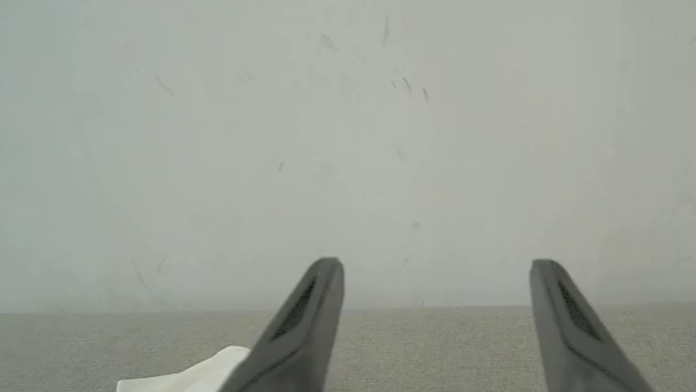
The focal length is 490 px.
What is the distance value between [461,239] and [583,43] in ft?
0.84

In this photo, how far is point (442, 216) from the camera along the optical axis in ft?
1.90

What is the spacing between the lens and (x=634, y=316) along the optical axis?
42.6 centimetres

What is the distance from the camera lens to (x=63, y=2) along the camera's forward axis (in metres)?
0.61

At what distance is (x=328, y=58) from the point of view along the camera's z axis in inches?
21.40

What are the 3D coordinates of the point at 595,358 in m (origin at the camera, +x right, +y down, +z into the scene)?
(0.040, 0.026, 0.074)

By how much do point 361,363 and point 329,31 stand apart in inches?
13.21

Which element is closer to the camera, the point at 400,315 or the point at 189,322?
the point at 400,315

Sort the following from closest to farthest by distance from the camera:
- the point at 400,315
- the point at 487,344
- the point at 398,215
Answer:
the point at 487,344
the point at 400,315
the point at 398,215

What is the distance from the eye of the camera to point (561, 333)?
0.08 m

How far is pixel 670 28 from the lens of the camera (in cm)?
43.6

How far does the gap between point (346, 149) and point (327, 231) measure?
0.364 feet

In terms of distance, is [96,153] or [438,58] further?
[96,153]

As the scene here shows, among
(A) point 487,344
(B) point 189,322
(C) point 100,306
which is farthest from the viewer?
(C) point 100,306

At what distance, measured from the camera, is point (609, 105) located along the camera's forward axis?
47.9 centimetres

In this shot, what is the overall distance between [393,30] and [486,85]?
112 millimetres

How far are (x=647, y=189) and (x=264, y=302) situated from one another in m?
0.50

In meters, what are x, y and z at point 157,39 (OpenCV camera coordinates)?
(-0.206, -0.172, 0.590)

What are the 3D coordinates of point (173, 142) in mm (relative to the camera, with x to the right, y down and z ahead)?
(-204, -63, 636)

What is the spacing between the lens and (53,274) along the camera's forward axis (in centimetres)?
77.0

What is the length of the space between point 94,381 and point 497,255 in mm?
418

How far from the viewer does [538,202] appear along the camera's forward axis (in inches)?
21.24

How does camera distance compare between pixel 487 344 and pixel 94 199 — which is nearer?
pixel 487 344
